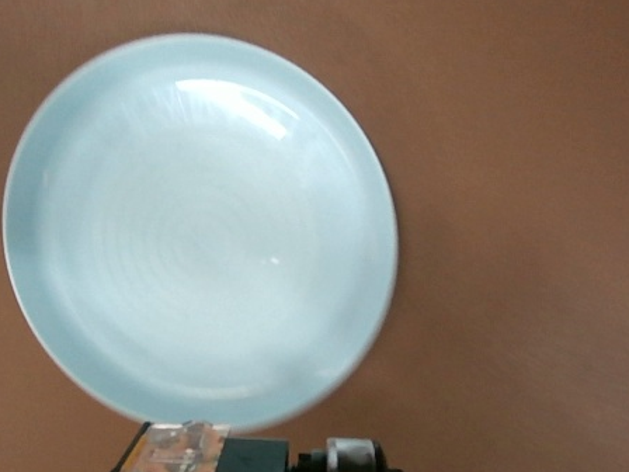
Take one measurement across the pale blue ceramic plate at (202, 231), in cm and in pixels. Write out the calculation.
Actual size ≈ 18.3 cm
Edge pixels: (5, 211), (396, 248)
Size in the image = √((396 - 5)² + (248 - 211)²) = 393 px
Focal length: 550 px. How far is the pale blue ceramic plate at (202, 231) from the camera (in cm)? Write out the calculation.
Depth = focal length · actual size / size in the image = 550 · 18.3 / 393 = 25.6 cm
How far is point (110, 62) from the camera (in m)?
0.237
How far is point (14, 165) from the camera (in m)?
0.248
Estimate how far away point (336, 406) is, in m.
0.287
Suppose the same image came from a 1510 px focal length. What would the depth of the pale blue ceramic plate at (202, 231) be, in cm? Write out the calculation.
Depth = focal length · actual size / size in the image = 1510 · 18.3 / 393 = 70.3 cm
